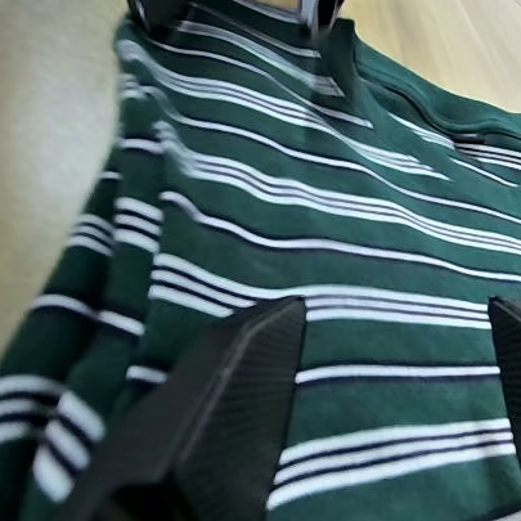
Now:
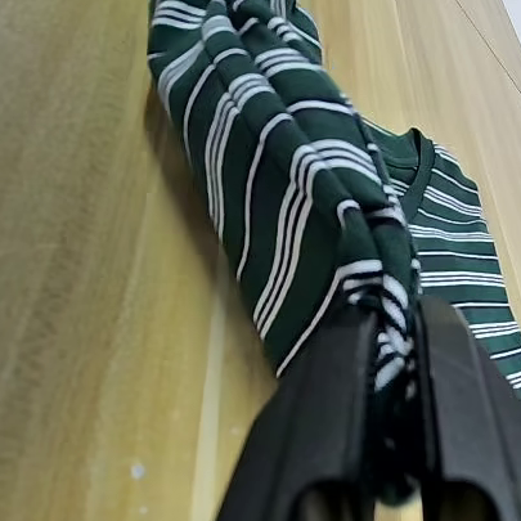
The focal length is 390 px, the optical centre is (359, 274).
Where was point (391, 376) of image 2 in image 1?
moved
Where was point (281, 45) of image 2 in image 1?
moved
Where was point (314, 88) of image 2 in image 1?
moved
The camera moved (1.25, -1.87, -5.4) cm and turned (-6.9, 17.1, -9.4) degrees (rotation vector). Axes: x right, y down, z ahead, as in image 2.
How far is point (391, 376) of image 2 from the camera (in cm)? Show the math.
In image 1: it moved, so can't triangulate
Estimated depth ≈ 7.4 cm
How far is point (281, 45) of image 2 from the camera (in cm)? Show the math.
In image 1: it moved, so can't triangulate
Estimated depth ≈ 13.7 cm
